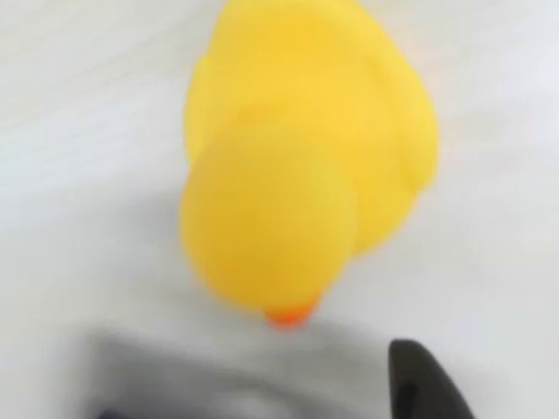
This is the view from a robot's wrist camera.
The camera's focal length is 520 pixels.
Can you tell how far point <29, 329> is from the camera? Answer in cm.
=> 17.8 cm
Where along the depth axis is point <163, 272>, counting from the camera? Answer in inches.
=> 6.3 in
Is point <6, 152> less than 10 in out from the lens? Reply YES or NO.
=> YES
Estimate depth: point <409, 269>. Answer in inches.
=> 5.6 in
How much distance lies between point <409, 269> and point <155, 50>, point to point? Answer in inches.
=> 3.8 in
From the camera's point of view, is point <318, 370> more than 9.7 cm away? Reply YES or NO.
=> YES
